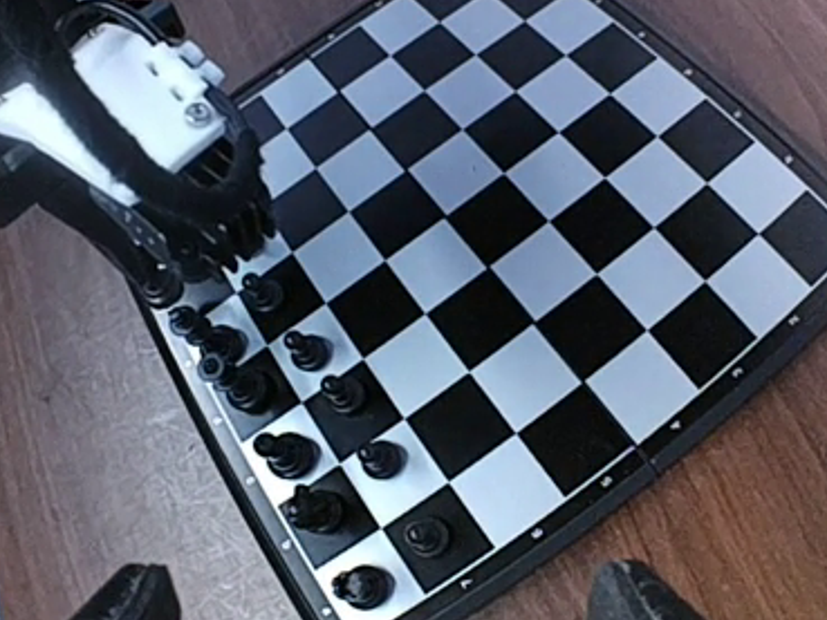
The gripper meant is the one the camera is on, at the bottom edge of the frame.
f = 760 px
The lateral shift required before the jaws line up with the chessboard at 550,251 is three inches right.
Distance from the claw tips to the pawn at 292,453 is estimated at eight inches.
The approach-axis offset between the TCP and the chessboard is eight inches.
